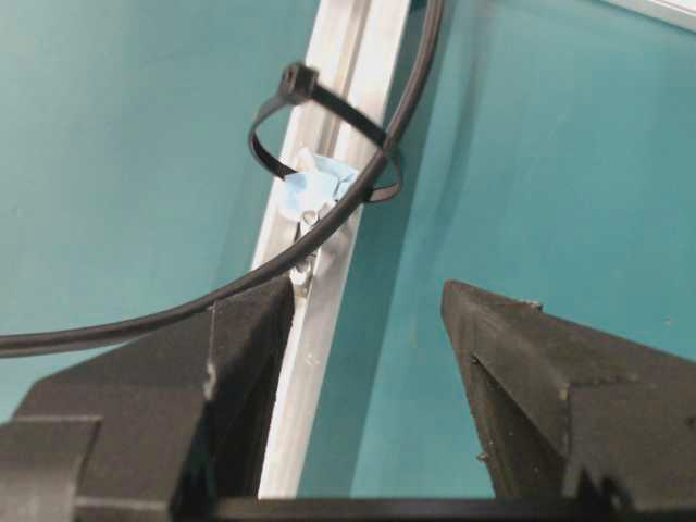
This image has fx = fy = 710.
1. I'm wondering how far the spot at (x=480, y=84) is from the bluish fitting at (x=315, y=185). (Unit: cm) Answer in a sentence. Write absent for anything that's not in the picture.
The bluish fitting at (x=315, y=185) and the spot at (x=480, y=84) sit about 9.4 cm from each other.
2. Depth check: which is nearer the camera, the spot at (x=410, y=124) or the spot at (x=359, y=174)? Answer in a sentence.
From the camera's viewpoint, the closer of the spot at (x=410, y=124) and the spot at (x=359, y=174) is the spot at (x=359, y=174).
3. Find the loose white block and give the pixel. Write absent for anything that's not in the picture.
absent
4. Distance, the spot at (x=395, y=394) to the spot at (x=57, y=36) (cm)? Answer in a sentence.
The segment joining the spot at (x=395, y=394) and the spot at (x=57, y=36) has a length of 17.1 cm.
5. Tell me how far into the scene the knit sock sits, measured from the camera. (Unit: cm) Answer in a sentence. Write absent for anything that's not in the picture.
absent
